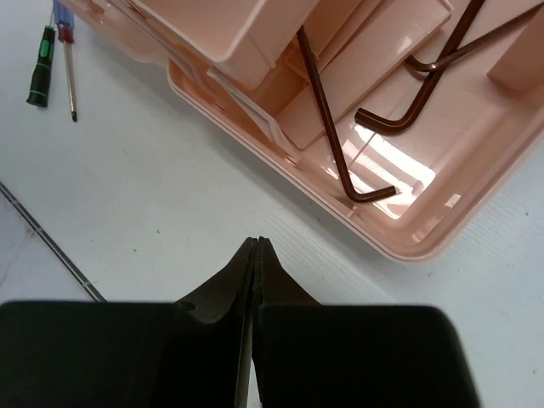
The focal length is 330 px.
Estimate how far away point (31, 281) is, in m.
0.39
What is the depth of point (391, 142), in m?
0.28
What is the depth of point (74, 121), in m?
0.39
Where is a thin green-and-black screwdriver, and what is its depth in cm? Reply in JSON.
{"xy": [38, 95], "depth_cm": 39.6}
